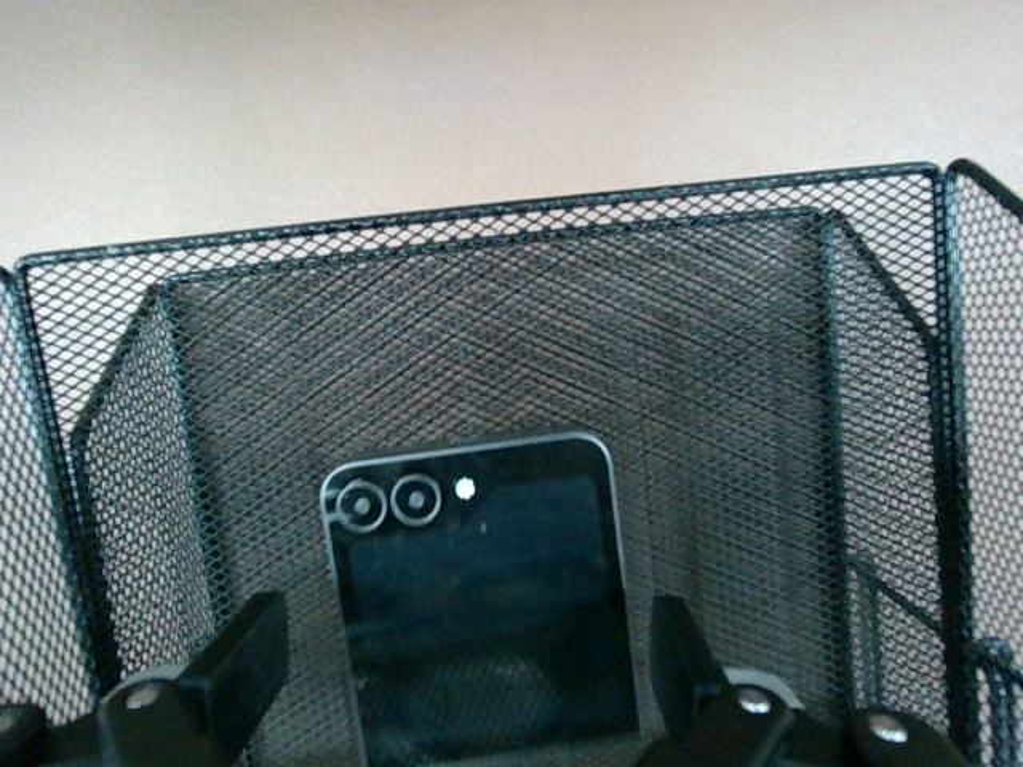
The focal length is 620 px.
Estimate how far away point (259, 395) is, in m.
0.22
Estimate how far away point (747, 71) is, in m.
0.22
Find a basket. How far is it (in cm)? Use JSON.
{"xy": [480, 321], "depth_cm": 22.4}
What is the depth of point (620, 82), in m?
0.22
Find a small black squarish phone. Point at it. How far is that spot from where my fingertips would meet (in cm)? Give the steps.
Where the fingertips would meet: at (474, 611), depth ≈ 16.4 cm
Small black squarish phone: at (480, 625), depth ≈ 15.1 cm
Forward = object depth - fingertip depth = 15.1 - 16.4 = -1.3 cm
Right of the fingertips ≈ 0.2 cm
Down from the fingertips ≈ -0.1 cm
Distance = √(forward² + right² + down²) = √((-1.3)² + 0.2² + (-0.1)²) = 1.3 cm
